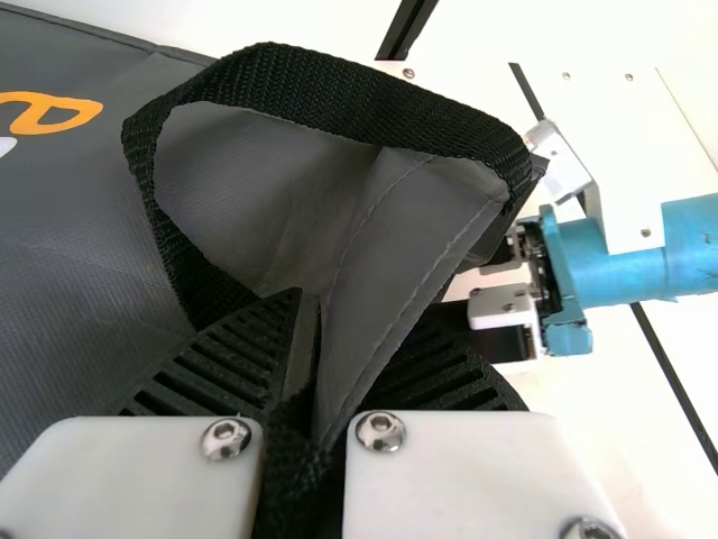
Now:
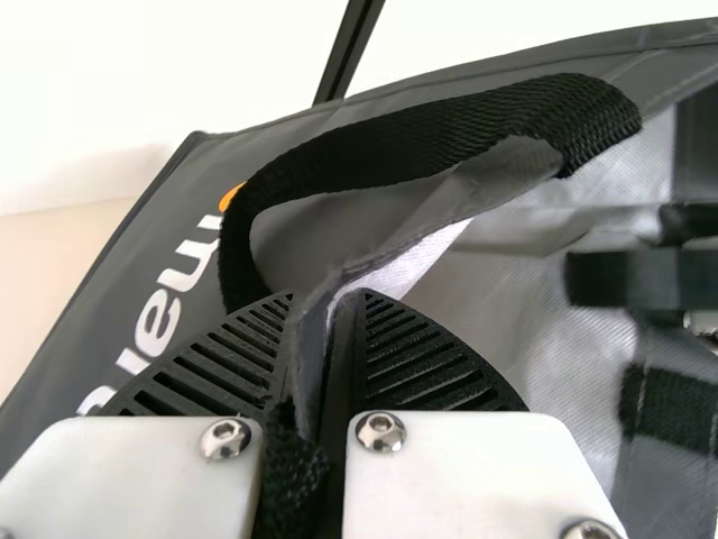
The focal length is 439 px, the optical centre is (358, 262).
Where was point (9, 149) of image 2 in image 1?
out of view
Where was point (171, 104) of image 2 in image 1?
out of view
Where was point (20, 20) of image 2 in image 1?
out of view
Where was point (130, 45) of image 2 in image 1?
out of view
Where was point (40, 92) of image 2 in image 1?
out of view
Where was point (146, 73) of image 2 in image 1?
out of view
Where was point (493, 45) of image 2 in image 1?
out of view
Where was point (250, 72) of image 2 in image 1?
out of view
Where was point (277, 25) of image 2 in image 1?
out of view
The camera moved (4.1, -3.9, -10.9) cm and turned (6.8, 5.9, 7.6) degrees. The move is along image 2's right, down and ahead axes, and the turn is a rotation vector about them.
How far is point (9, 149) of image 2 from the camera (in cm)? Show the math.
In image 1: out of view, so can't triangulate
Estimated depth ~ 37.9 cm
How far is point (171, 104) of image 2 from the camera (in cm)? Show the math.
In image 1: out of view, so can't triangulate
Estimated depth ~ 42.2 cm
